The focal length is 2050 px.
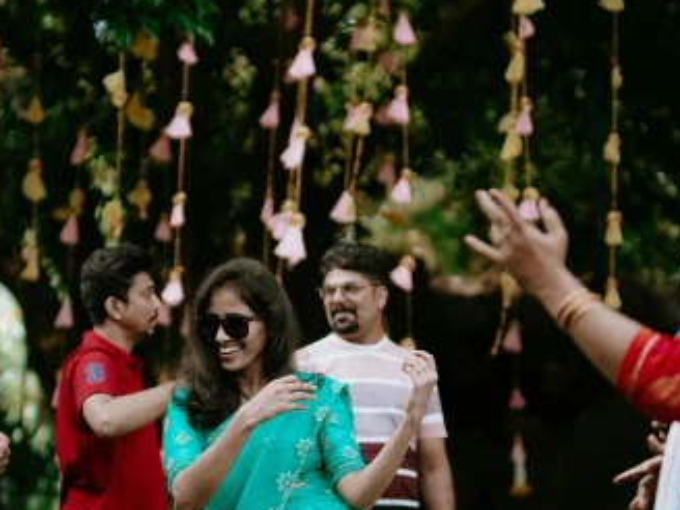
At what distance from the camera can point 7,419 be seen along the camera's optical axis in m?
10.9

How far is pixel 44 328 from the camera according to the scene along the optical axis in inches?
374

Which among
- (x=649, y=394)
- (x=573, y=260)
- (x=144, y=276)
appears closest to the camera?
(x=649, y=394)

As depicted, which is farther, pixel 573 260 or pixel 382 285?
pixel 573 260

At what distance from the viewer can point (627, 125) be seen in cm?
995

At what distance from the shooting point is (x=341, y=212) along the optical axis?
7098 mm

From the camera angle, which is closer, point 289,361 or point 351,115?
point 289,361

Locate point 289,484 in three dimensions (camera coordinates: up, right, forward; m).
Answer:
(-0.47, -0.10, 4.18)

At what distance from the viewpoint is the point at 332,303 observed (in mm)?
5873

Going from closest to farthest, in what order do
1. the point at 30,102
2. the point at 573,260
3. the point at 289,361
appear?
the point at 289,361, the point at 30,102, the point at 573,260

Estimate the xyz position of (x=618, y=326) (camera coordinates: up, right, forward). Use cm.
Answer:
(-9, 36, 266)

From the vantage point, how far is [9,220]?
949 centimetres

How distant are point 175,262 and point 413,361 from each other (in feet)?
13.7

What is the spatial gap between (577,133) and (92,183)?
230cm

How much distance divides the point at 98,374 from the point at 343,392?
0.96 meters

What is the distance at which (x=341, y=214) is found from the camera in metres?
7.11

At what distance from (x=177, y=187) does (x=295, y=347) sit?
459 cm

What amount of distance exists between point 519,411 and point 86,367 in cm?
643

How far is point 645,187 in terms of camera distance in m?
10.3

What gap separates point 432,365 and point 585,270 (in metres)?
6.39

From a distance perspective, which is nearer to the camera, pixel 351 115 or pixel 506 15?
pixel 351 115

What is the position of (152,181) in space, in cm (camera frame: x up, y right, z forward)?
(33, -85, 924)

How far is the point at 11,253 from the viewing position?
31.3ft
